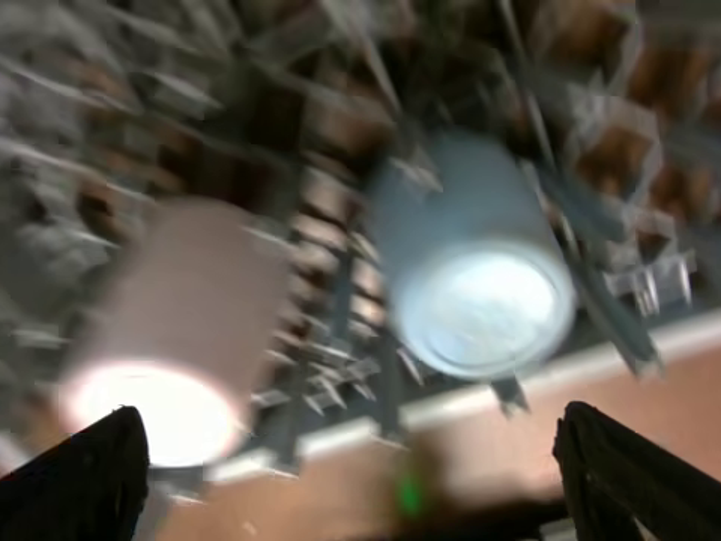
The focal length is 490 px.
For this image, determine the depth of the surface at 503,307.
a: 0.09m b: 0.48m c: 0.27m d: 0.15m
d
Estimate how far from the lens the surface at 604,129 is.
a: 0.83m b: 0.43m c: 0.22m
c
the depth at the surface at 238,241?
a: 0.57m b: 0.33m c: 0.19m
c
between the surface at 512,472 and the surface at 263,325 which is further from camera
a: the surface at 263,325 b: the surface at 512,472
b
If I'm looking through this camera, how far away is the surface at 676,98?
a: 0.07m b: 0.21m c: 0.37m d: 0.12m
b
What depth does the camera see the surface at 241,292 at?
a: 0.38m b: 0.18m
b
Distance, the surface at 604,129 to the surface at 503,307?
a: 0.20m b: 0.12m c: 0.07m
b
